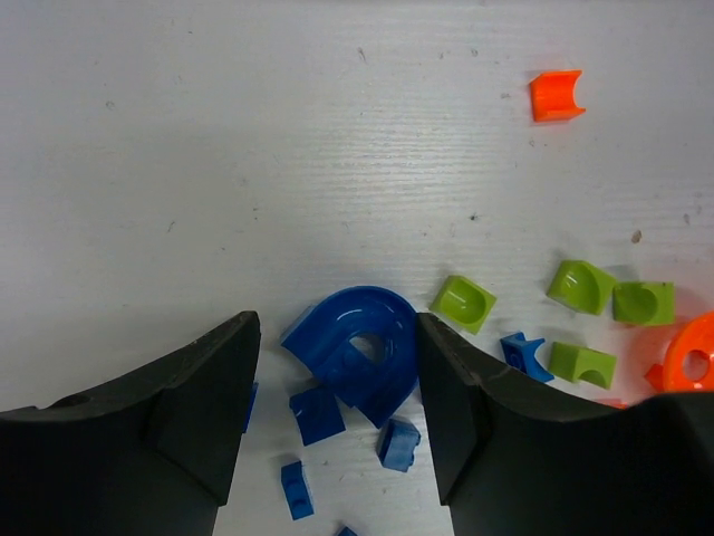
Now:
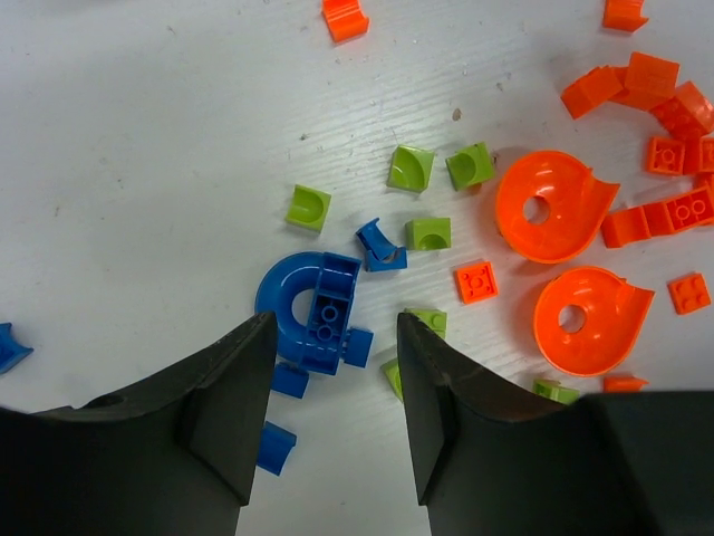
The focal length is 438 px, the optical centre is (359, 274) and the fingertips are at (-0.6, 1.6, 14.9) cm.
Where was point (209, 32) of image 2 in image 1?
[402, 69]
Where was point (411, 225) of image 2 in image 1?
[572, 351]
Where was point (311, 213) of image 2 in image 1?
[468, 312]
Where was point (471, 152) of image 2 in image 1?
[656, 290]
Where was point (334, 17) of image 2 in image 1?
[543, 95]
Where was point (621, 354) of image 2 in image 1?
out of view
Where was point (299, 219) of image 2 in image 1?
[452, 315]
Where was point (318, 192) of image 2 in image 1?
[483, 291]
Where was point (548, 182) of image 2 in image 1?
out of view
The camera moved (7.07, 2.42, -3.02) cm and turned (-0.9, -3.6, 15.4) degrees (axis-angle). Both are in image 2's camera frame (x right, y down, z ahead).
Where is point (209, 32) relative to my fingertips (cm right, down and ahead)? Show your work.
Match in image 1: (402, 69)
Lens distortion: small
With the camera's turn undone = (402, 69) rotated by (0.9, 3.6, -15.4) degrees = (372, 52)
Disparity in x = 372 - 209 = 163 px
Pixels from centre = 372 - 359 = 13 px
Depth = (focal length * move right - pixels from centre * move ahead) / disparity = (438 * 7.07 - 13 * (-3.02)) / 163 = (3096.66 - (-39.26)) / 163 = 3135.92 / 163 = 19.2 cm
Right of the camera: about -6.7 cm
Down from the camera: about -10.7 cm
Offset = (right, down, depth) - fingertips = (-6.7, -10.7, 19.2) - (-0.6, 1.6, 14.9) = (-6.1, -12.3, 4.3) cm
Is that point where the fingertips would close? no
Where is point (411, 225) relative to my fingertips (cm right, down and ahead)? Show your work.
Match in image 1: (572, 351)
Lens distortion: small
With the camera's turn undone = (572, 351) rotated by (0.9, 3.6, -15.4) degrees = (619, 282)
Disparity in x = 619 - 411 = 208 px
Pixels from centre = 619 - 359 = 260 px
Depth = (focal length * move right - pixels from centre * move ahead) / disparity = (438 * 7.07 - 260 * (-3.02)) / 208 = (3096.66 - (-785.2)) / 208 = 3881.86 / 208 = 18.7 cm
Right of the camera = (x - centre x) * depth / focal length = (411 - 359) * 18.7 / 438 = 2.2 cm
Down from the camera = (y - centre y) * depth / focal length = (225 - 274) * 18.7 / 438 = -2.1 cm
Offset = (right, down, depth) - fingertips = (2.2, -2.1, 18.7) - (-0.6, 1.6, 14.9) = (2.8, -3.7, 3.8) cm
Is that point where the fingertips would close? no
